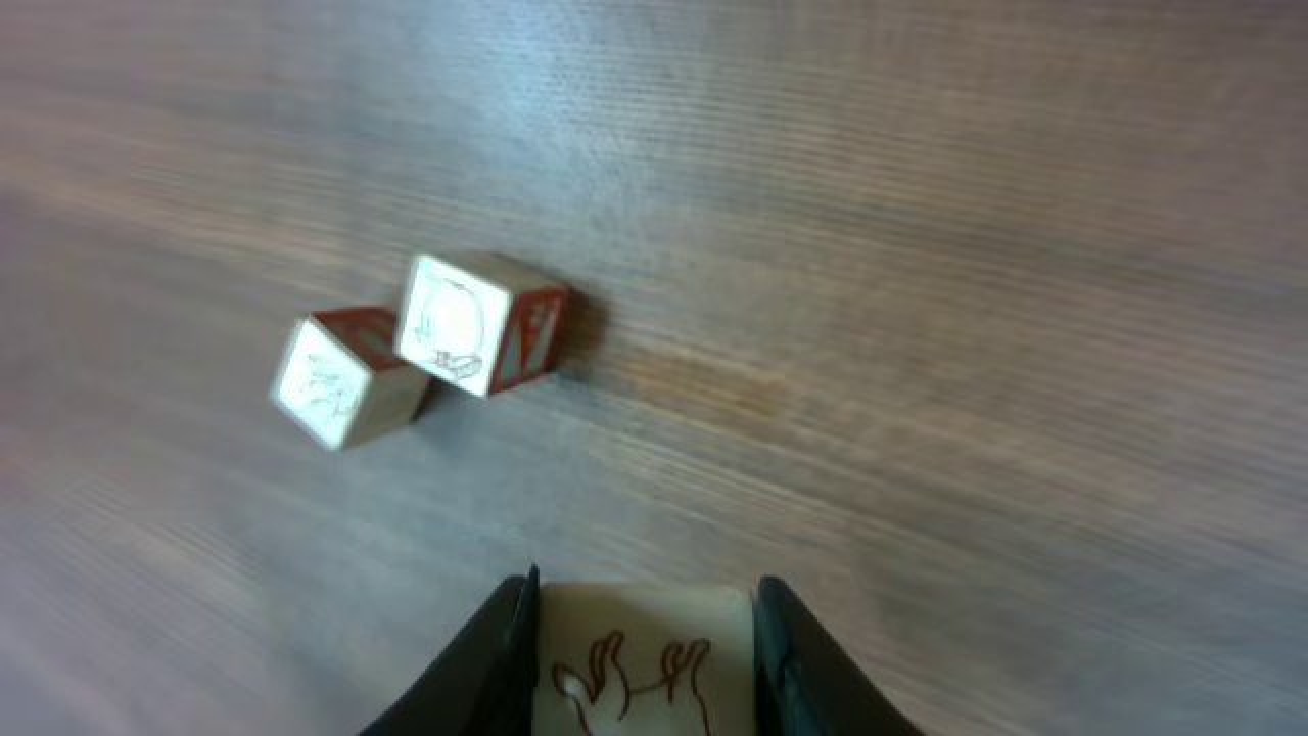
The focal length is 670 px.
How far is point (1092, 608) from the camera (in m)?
0.152
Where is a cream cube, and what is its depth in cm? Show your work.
Location: (348, 389)
Edges: (310, 315), (377, 437)
Size in the image = √((377 − 310)² + (437 − 315)²) = 139 px
Actual size ≈ 4.2 cm
Distance = focal length × actual size ÷ size in the image = 670 × 4.2 ÷ 139 = 20.2 cm
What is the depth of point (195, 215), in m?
0.244
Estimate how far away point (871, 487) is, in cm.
16.6
